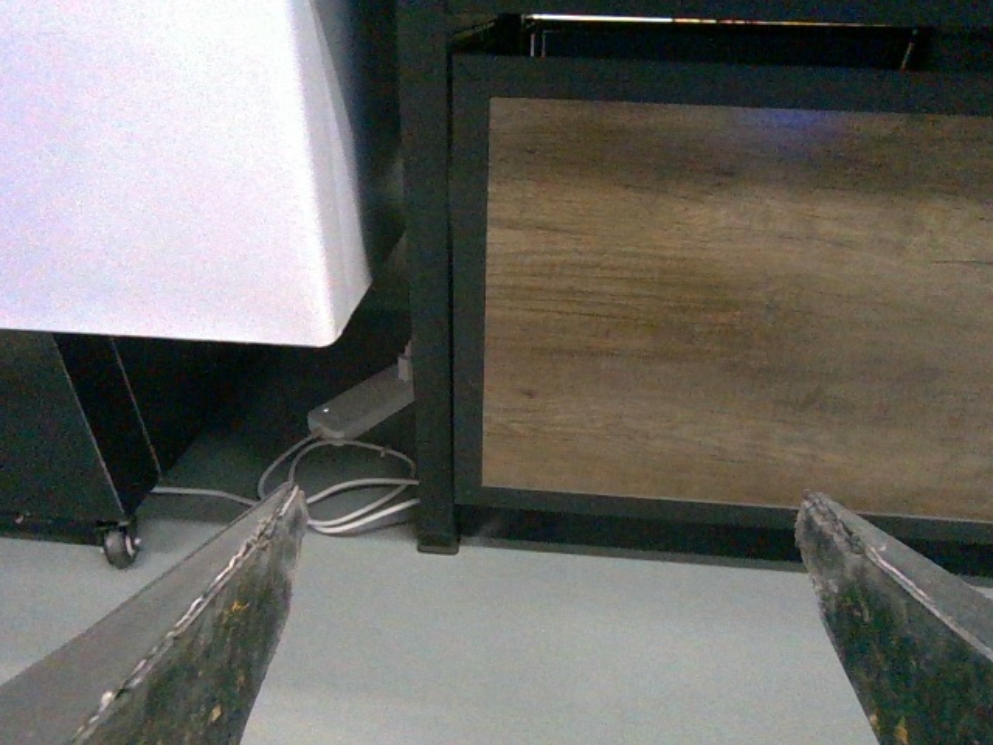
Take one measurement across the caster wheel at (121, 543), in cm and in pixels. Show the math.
True size ≈ 5.1 cm
Endpoints: (121, 526), (121, 568)
Size in the image = 568 - 526 = 42 px
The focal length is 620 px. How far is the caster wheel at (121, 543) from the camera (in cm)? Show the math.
Distance from the camera = focal length · true size / size in the image = 620 · 5.1 / 42 = 75.3 cm
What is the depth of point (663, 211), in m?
0.508
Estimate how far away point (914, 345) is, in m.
0.549
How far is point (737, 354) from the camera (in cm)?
57.0
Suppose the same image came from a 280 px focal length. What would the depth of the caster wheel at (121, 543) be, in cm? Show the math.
Distance from the camera = focal length · true size / size in the image = 280 · 5.1 / 42 = 34.0 cm
